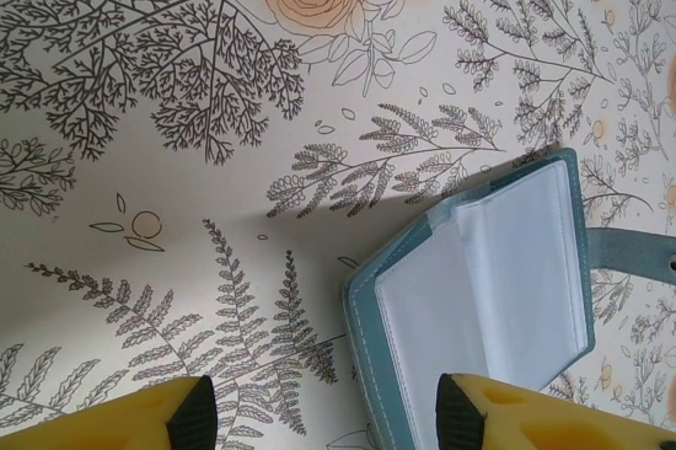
Query: how much do we shift the wrist sideways to center the fingers on the wallet located at column 478, row 290
Use a full sentence.
Result: The off-center distance of the wallet located at column 478, row 290 from the gripper centerline is 6.0 centimeters right.
Query: In this picture, how far from the camera is the wallet located at column 478, row 290? Use a full sentence.
Result: The range from the camera to the wallet located at column 478, row 290 is 18.3 centimeters.
Query: Am I, at my fingertips, closer than 9 centimeters to the teal strap located at column 670, row 260? Yes or no?
Result: No.
